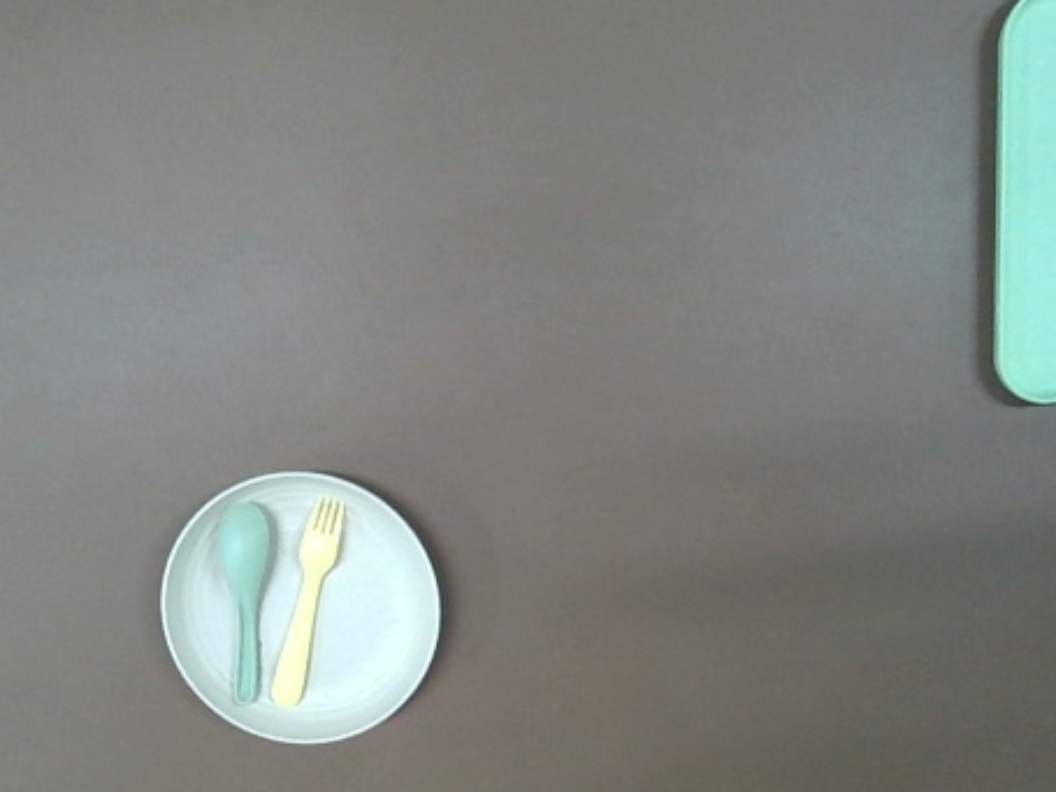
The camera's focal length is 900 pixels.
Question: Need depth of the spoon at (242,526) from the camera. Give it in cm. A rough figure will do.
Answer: 63 centimetres

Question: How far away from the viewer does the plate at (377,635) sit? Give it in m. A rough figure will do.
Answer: 0.66 metres

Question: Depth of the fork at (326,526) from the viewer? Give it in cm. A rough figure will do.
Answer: 64 centimetres

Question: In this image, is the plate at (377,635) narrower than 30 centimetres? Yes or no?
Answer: yes

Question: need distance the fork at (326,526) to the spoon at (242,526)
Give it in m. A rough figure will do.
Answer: 0.06 metres

